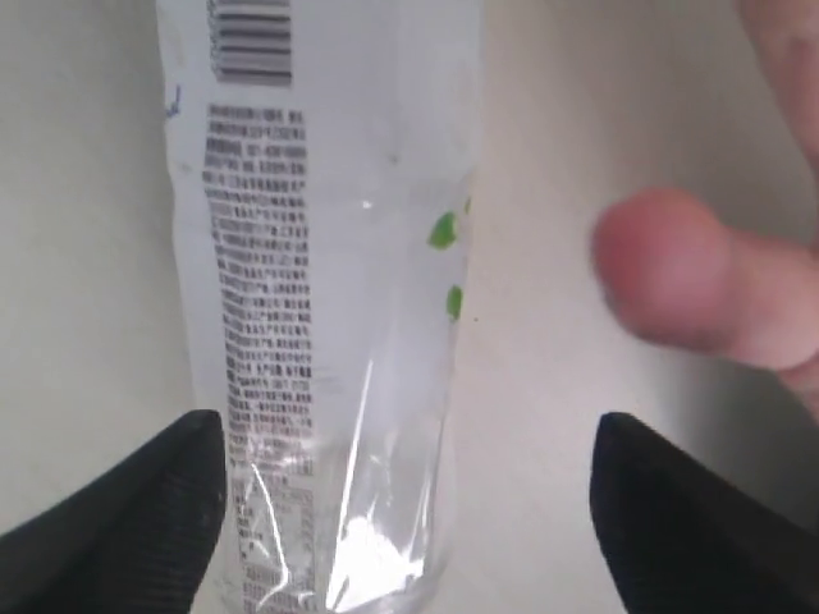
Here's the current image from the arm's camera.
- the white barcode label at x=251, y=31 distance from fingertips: 7.8 centimetres
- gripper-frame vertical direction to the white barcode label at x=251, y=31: up
